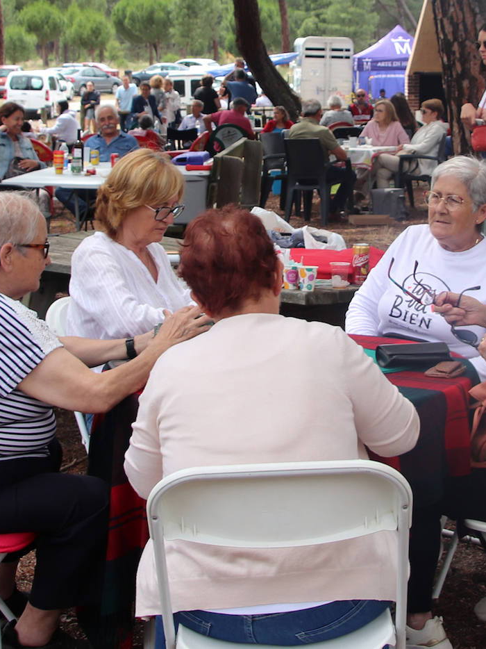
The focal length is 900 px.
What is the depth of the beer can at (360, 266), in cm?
388.9
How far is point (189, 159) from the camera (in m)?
8.422
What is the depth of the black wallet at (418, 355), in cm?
256.4
